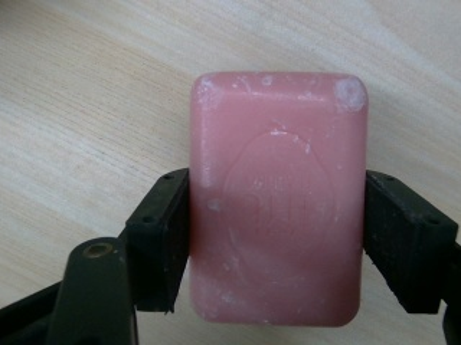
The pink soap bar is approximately 0.05 meters in width.
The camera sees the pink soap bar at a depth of 0.08 meters.
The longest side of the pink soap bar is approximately 0.07 meters.
